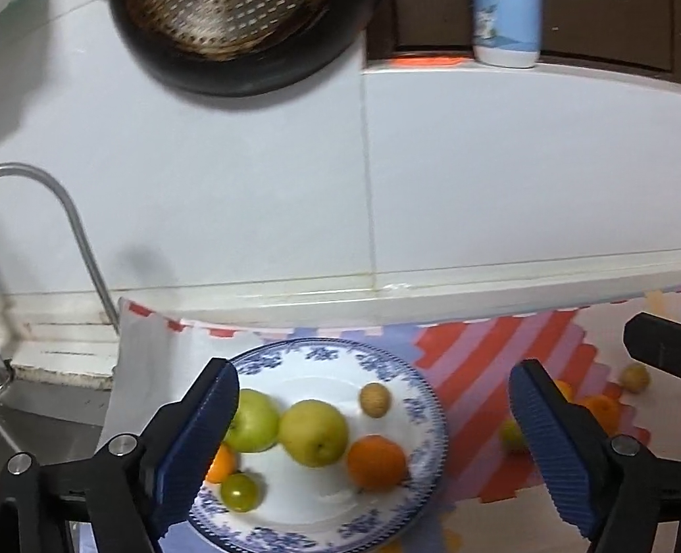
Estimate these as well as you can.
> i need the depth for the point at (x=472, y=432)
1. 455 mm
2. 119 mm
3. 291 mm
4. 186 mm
3
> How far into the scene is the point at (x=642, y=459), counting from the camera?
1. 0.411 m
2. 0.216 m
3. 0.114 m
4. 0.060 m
4
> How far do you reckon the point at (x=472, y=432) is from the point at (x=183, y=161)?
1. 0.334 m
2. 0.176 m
1
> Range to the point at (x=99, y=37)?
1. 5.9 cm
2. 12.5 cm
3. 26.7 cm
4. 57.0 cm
3
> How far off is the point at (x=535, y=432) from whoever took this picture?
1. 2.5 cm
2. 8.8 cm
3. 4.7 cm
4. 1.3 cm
2
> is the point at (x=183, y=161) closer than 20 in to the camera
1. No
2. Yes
2
